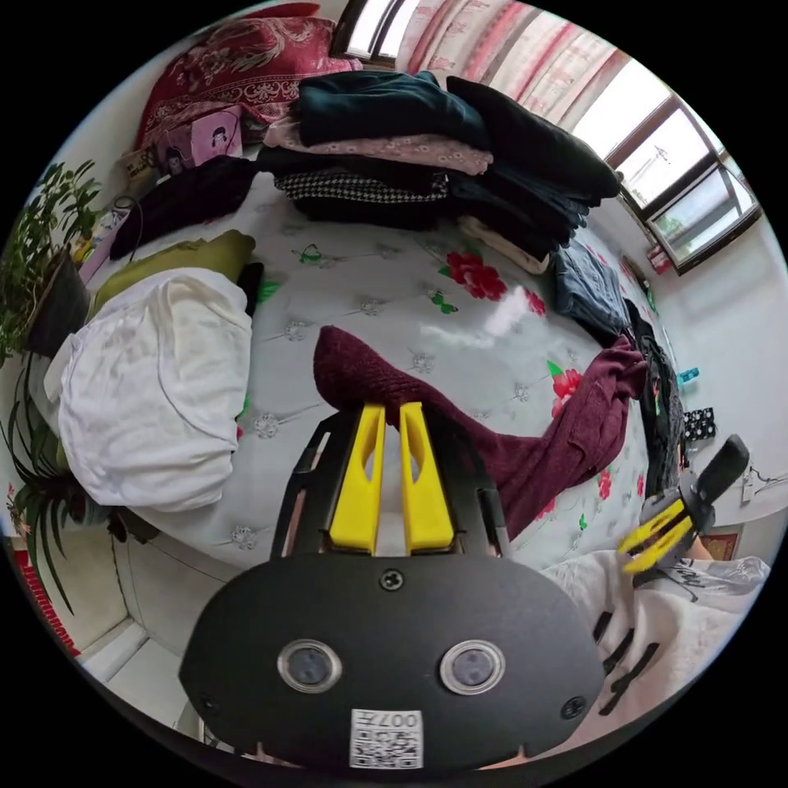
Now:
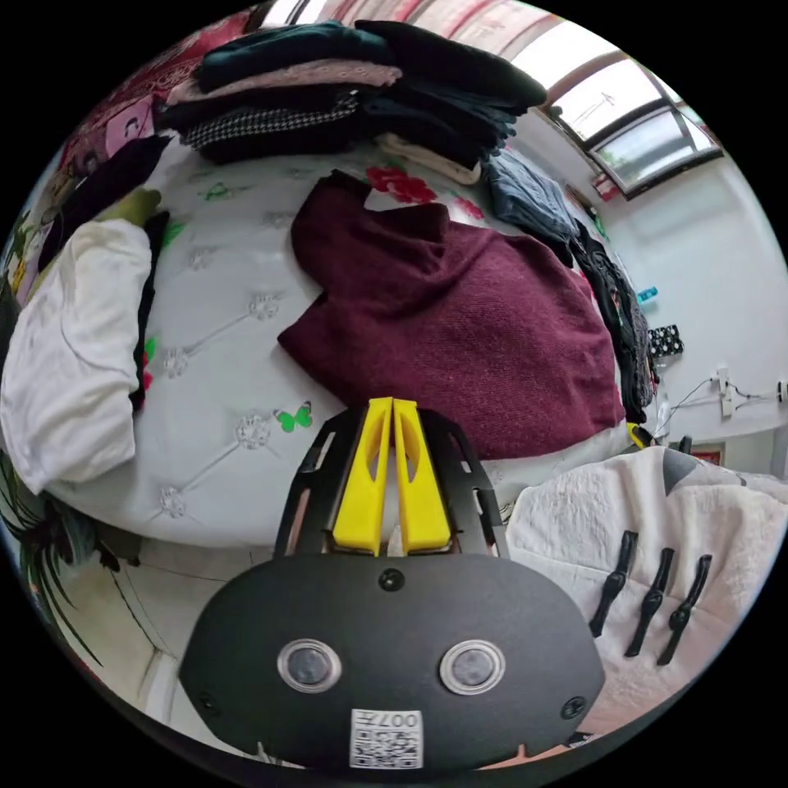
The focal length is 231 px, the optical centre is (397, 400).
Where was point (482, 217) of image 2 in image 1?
[544, 312]
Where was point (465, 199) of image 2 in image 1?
[531, 291]
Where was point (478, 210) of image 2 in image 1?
[542, 304]
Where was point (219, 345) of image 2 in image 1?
[311, 419]
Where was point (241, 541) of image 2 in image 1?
hidden
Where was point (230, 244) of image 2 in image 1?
[325, 321]
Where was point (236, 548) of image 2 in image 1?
hidden
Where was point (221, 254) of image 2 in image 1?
[316, 329]
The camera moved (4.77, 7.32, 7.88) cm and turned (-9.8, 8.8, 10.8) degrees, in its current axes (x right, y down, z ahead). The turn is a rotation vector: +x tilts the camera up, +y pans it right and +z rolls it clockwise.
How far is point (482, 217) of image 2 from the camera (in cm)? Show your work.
Same point in image 1: (544, 312)
Lens distortion: too large to triangulate
Depth by eye ≈ 48.7 cm
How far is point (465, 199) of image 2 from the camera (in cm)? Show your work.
Same point in image 1: (531, 291)
Lens distortion: too large to triangulate
Depth by eye ≈ 47.9 cm
